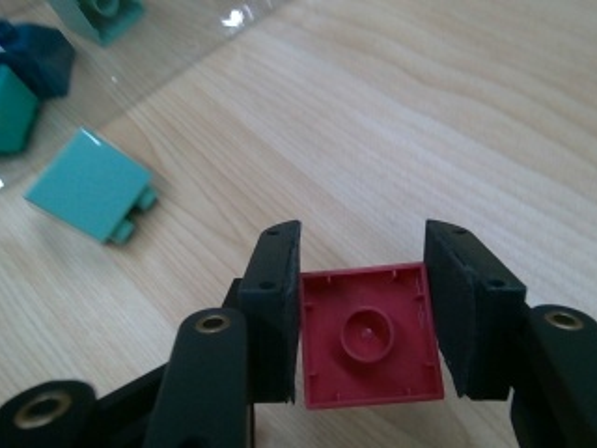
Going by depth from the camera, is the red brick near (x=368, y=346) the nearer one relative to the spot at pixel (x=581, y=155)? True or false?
true
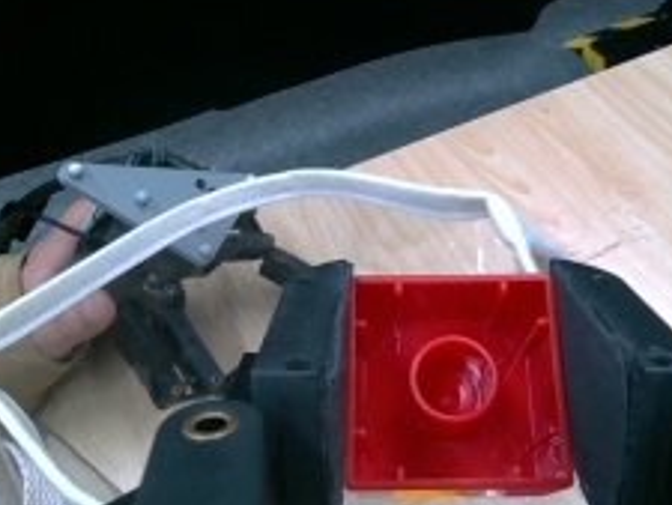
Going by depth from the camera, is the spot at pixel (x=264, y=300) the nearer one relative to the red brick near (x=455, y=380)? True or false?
false
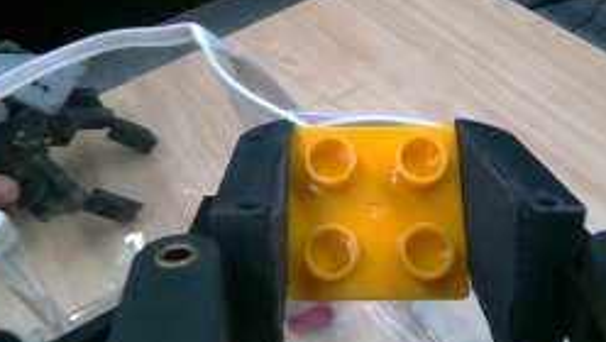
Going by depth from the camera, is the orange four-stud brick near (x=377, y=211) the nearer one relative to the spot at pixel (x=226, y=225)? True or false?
false
